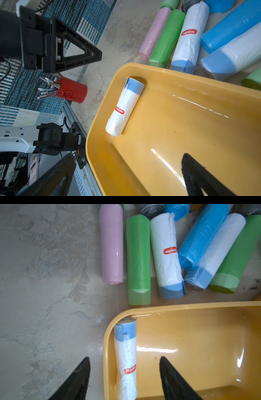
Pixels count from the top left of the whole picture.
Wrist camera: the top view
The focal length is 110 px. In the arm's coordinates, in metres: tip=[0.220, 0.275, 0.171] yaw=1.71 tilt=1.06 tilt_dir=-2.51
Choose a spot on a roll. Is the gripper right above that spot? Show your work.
Roll: at (124, 106)
Spot straight below the gripper: (183, 154)
Gap right in the image ≈ -0.113 m
Gap up in the image ≈ 0.101 m
Image right, in the arm's axes = (cos(yaw), sin(yaw)) = (cos(1.71), sin(1.71)) = (-0.139, 0.990)
Image up, in the arm's axes = (-sin(yaw), cos(yaw)) = (-0.990, -0.139)
Move = gap right × image right + gap up × image up = -0.113 × (-0.139, 0.990) + 0.101 × (-0.990, -0.139) = (-0.084, -0.126) m
New position = tip + move = (0.220, 0.275) + (-0.084, -0.126) = (0.136, 0.149) m
Distance to move = √((-0.084)² + (-0.126)²) = 0.151 m
Lined up (within 0.02 m)? 0.151 ≥ 0.02, so no
